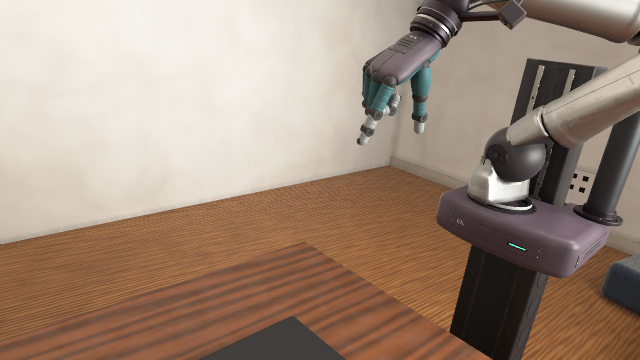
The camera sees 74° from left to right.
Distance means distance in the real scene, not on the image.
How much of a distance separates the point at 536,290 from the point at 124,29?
2.421 metres

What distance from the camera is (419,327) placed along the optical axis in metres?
0.867

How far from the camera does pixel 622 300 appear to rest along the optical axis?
2396 millimetres

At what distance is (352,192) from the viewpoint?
3.709m

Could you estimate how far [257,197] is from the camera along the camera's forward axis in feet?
11.047

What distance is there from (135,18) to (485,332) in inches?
94.31

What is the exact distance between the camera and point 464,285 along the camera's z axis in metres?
1.121

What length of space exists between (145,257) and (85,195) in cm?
58.4

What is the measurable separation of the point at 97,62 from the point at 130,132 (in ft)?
1.461

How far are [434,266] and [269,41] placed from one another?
1937 millimetres

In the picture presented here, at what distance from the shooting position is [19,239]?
239.4 centimetres

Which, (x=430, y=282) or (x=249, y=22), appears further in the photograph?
(x=249, y=22)

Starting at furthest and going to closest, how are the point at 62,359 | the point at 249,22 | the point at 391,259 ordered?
1. the point at 249,22
2. the point at 391,259
3. the point at 62,359

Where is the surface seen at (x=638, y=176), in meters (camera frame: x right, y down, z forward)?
(2.272, -0.025, 3.042)

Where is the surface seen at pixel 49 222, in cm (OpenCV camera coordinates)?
(-156.8, 24.6, 247.3)

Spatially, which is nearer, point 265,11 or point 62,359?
point 62,359

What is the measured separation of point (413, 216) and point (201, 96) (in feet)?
5.962

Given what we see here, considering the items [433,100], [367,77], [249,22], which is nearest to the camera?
[367,77]

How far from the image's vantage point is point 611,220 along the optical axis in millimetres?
853

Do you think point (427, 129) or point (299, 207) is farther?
point (427, 129)

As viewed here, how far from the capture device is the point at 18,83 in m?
2.165

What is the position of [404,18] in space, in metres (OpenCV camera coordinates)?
(0.801, -1.530, 4.041)

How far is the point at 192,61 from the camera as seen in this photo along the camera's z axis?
2.754 meters
